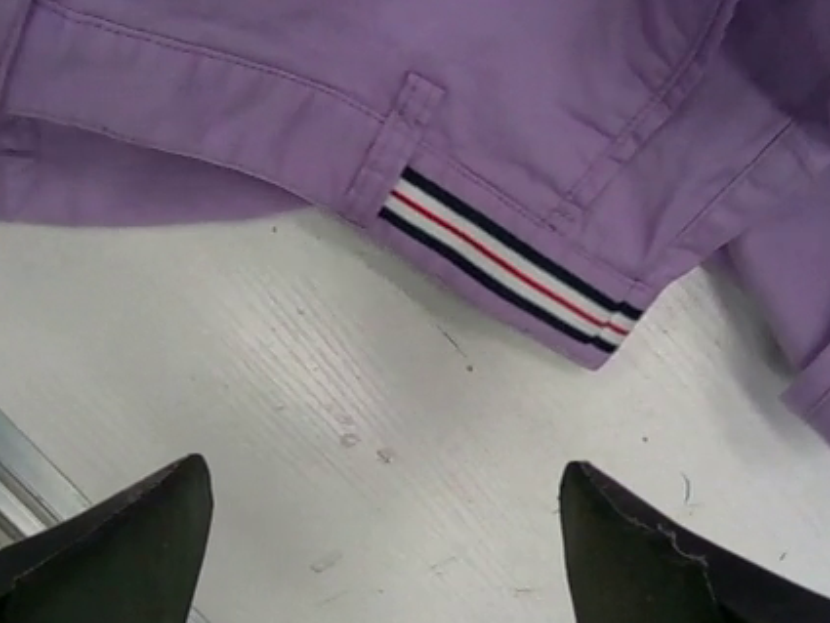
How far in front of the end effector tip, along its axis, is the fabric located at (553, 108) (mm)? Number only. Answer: 134
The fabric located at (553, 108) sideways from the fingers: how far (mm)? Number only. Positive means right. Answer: 47
